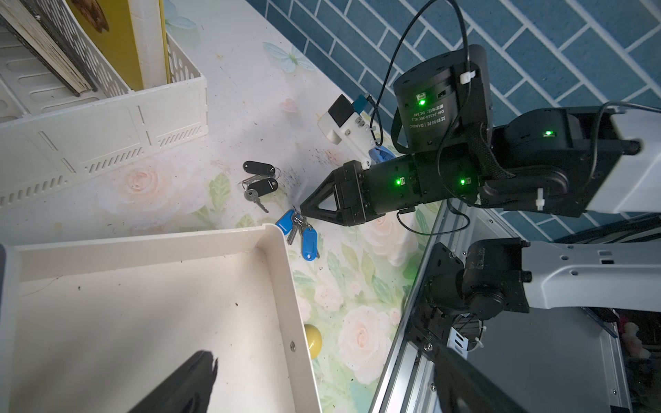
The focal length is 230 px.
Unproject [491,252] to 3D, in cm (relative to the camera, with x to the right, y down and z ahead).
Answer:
(22.4, 3.9, 30.7)

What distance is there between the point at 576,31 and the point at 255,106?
50.4 cm

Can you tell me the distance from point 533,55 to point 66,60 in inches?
25.77

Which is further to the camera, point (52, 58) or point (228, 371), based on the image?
point (52, 58)

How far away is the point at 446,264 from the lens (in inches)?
17.42

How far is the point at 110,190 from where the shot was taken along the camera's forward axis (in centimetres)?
27.2

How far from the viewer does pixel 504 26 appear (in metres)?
0.377

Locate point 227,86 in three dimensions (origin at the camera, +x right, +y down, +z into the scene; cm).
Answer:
(-16.8, -22.0, 40.3)

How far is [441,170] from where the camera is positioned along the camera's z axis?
229 mm

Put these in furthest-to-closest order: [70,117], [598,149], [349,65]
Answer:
1. [349,65]
2. [70,117]
3. [598,149]

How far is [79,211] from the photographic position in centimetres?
25.2

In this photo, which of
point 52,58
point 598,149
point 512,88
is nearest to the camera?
point 598,149

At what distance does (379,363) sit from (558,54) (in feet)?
1.724

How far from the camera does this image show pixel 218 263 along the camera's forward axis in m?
0.261

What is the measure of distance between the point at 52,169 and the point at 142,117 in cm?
9.7

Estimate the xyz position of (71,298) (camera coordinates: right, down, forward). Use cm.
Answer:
(-22.3, 6.4, 20.5)

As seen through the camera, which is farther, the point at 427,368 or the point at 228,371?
the point at 427,368

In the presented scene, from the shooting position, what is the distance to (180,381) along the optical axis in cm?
7.4

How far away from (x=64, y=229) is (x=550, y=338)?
0.834 metres

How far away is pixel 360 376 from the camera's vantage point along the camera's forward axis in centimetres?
31.2

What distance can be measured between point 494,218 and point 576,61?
316 millimetres

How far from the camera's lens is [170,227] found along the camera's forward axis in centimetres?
28.2

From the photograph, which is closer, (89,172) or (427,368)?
(89,172)
